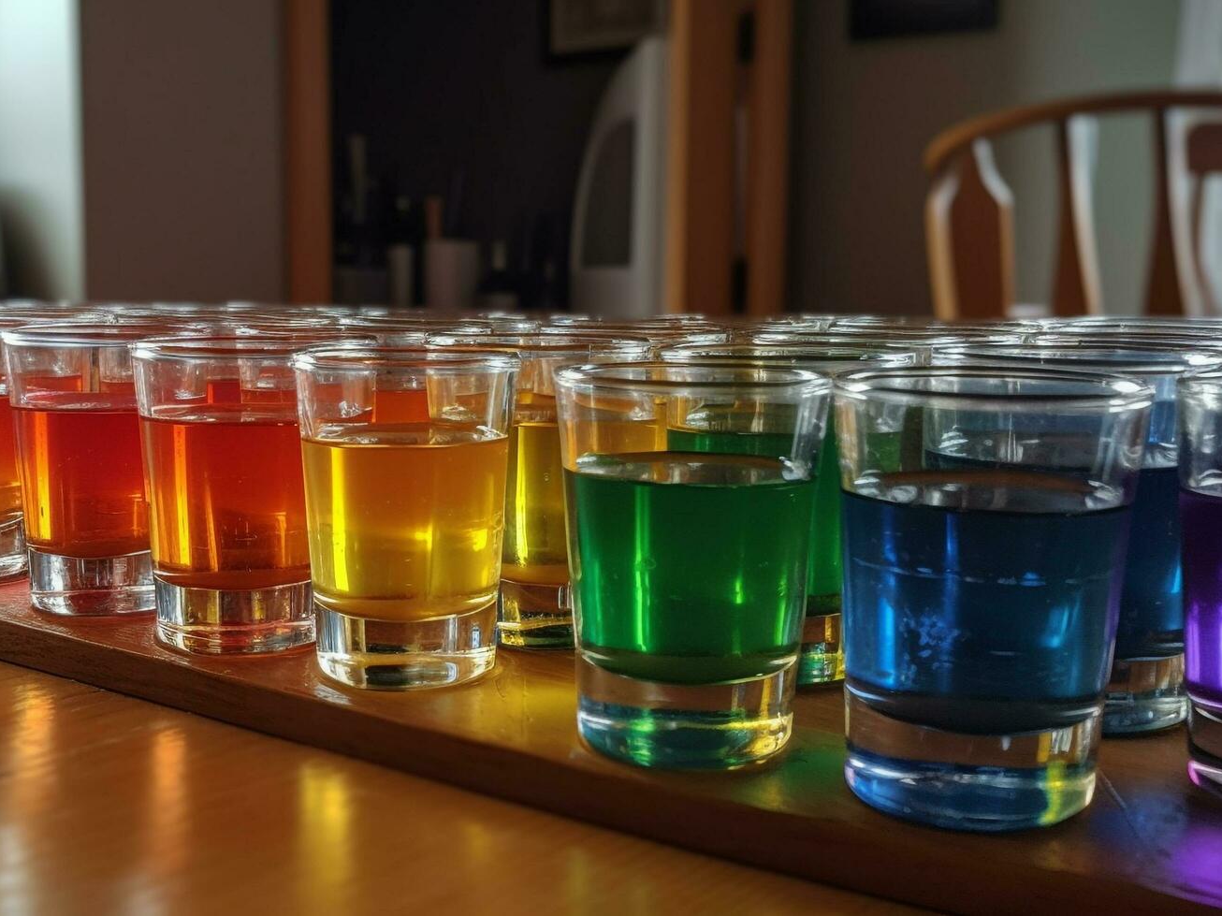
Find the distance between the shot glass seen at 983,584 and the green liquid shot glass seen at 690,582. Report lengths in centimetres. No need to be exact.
approx. 4 centimetres
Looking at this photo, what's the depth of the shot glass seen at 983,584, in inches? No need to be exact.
approx. 11 inches
